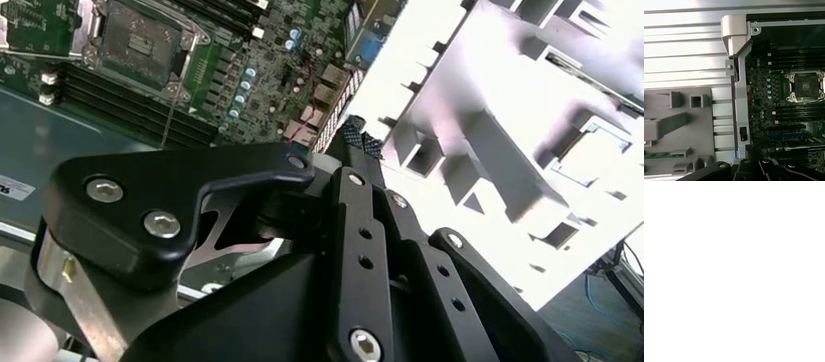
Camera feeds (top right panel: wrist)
[request] What's farther from the viewpoint: pixel 651,13 or pixel 775,27? Answer in a sentence.
[reply] I think pixel 651,13.
[request] How far does the tray located at 696,132 lie from the point of view of this shot? Tell me briefly.
[reply] 373 mm from the camera.
[request] Looking at this photo, what's the depth of pixel 810,114? Answer in a sentence.
[reply] I'd say 343 mm.
[request] What is the depth value of pixel 705,173? Tell me briefly.
[reply] 91 mm or so.
